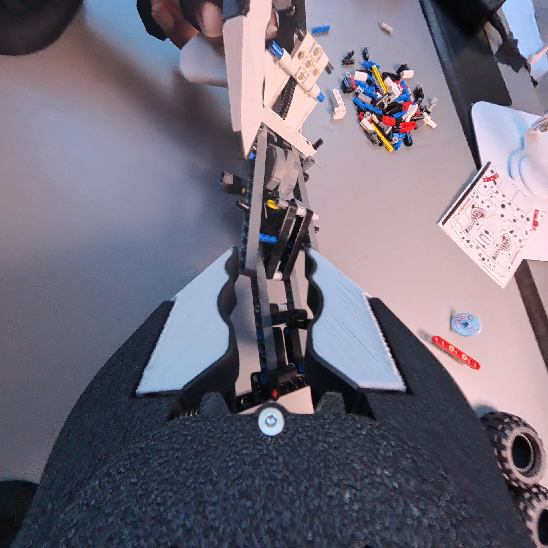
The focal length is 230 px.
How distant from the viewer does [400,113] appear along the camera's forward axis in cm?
27.3

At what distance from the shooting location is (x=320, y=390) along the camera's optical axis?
0.246ft

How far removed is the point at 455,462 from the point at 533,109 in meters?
0.551

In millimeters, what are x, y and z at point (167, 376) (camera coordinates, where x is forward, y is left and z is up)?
(65, 30, -29)

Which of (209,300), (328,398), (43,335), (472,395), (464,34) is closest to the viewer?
(328,398)

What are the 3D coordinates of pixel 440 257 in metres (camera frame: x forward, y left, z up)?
(0.255, -0.184, 0.019)

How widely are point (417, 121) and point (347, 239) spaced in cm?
19.0

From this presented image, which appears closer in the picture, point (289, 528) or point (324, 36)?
point (289, 528)

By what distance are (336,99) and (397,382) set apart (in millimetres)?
300

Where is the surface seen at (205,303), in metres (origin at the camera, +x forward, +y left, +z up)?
(0.091, 0.027, -0.012)

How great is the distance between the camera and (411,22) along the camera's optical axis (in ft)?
1.073

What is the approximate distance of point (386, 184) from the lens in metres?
0.259

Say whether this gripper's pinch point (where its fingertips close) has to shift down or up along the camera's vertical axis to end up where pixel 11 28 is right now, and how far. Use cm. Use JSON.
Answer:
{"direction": "up", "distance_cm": 18.6}

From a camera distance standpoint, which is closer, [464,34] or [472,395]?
[472,395]

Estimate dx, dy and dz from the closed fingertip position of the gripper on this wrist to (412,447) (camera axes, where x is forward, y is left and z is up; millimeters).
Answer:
(-105, -29, -51)

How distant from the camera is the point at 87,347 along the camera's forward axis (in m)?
0.168

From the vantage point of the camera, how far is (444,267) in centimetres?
25.4

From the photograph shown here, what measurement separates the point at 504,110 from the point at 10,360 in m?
0.610

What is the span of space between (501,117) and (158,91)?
444mm

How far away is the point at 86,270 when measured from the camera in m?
0.178

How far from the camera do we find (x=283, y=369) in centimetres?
13.2

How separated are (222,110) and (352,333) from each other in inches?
9.99

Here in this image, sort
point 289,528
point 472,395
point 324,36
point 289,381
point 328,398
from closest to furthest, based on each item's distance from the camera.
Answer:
point 289,528
point 328,398
point 289,381
point 472,395
point 324,36

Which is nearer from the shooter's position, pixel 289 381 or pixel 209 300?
pixel 209 300

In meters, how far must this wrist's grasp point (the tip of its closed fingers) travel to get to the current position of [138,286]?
0.115

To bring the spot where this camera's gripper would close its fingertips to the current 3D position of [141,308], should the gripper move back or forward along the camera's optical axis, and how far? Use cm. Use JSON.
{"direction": "forward", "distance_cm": 2.8}

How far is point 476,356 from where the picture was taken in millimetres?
239
